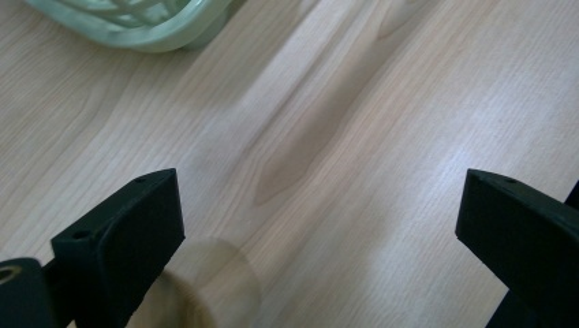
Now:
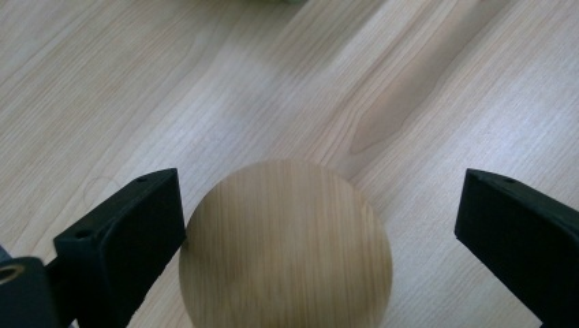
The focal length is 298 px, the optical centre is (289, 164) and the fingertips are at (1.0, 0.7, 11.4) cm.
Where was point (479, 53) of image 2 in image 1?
[380, 92]
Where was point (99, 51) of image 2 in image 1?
out of view
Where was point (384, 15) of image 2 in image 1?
[284, 57]
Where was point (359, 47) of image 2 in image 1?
[260, 92]
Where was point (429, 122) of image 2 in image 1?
[333, 166]
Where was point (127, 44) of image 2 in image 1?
[17, 101]
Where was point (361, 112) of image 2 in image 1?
[264, 160]
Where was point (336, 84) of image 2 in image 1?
[238, 132]
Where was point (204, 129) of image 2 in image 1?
[101, 188]
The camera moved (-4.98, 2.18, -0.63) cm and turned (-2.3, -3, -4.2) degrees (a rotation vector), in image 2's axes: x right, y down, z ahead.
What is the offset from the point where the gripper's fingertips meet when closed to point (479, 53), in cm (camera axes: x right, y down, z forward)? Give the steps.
Same point in image 1: (380, 92)
Lens distortion: small
With the camera's turn undone = (380, 92) rotated by (2.3, 3, 4.2) degrees = (404, 85)
Disparity in x = 404 - 479 = -75 px
Pixels from centre = 404 - 289 = 115 px
Depth = (focal length * move right - pixels from centre * move ahead) / disparity = (298 * (-4.98) - 115 * (-0.63)) / (-75) = (-1484.04 - (-72.45)) / (-75) = -1411.59 / (-75) = 18.8 cm
Right of the camera ≈ 12.2 cm
Down from the camera ≈ -7.1 cm
Offset = (right, down, depth) - fingertips = (12.2, -7.1, 18.8) - (1.0, 0.7, 11.4) = (11.2, -7.8, 7.4) cm
Between the fingers? no
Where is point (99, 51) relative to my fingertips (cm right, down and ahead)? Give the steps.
Same point in image 1: out of view, so can't triangulate
Depth ≈ 20.6 cm
Right of the camera ≈ -13.4 cm
Down from the camera ≈ -7.9 cm
Offset = (right, down, depth) - fingertips = (-13.4, -7.9, 20.6) - (1.0, 0.7, 11.4) = (-14.4, -8.6, 9.2) cm
Between the fingers? no
